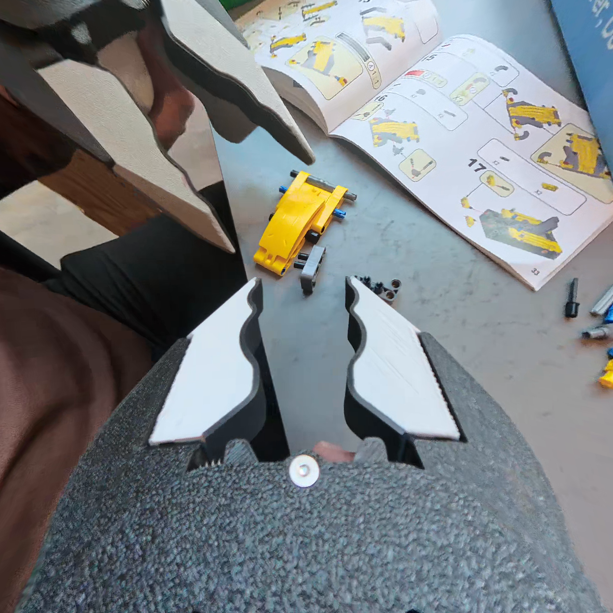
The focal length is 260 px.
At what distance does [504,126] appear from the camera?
0.588 feet

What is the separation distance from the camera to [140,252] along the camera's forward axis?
339 millimetres

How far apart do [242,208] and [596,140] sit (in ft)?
0.807

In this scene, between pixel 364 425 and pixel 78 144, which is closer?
pixel 364 425

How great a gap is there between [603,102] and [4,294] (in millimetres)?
457

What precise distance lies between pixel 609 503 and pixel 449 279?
129 mm

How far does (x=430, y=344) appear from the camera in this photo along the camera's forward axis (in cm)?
9.0

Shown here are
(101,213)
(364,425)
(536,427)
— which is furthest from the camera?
(101,213)

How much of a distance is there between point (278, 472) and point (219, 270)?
317 millimetres

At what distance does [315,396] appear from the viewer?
15.5 centimetres

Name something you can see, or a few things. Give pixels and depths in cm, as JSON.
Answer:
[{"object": "grey beam", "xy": [313, 268], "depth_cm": 16.5}, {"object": "assembly", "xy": [295, 222], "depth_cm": 17.2}]

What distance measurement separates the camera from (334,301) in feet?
0.558

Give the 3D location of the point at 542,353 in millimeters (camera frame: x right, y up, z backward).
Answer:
(131, -26, -143)

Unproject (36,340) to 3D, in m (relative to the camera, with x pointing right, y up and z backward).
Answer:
(-0.205, -0.026, -0.195)

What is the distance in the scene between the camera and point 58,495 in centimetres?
16.9

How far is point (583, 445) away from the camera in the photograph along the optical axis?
0.129 meters

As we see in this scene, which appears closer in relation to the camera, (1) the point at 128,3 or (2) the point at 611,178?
(1) the point at 128,3

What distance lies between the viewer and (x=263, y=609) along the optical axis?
0.119 feet
